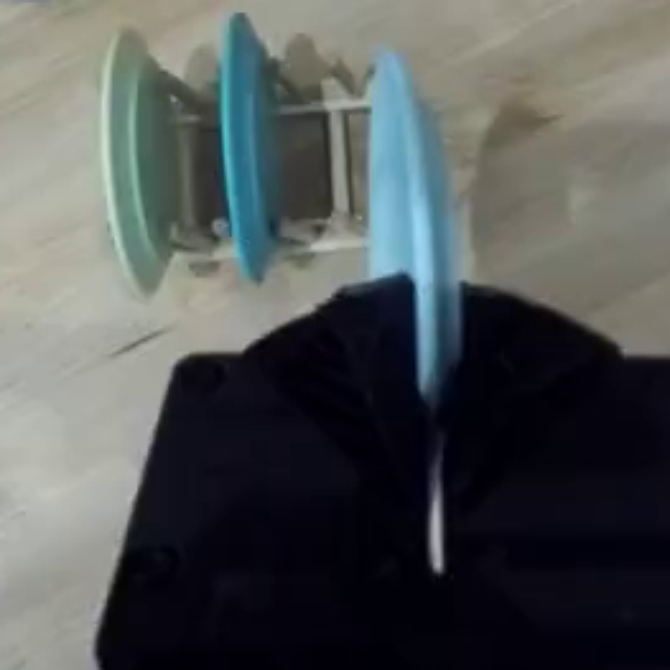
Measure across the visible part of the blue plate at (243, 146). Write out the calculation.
Actual span ≈ 10.2 cm
Opposite edges: (249, 21), (249, 276)
Apparent span = 276 - 21 = 255 px
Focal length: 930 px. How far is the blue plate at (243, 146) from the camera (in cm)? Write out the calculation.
Depth = focal length * actual span / apparent span = 930 * 10.2 / 255 = 37.2 cm
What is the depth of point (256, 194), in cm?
35.5
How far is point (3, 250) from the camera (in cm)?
47.6
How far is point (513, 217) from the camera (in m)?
0.450
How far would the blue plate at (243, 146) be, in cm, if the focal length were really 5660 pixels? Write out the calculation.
Depth = focal length * actual span / apparent span = 5660 * 10.2 / 255 = 226.4 cm
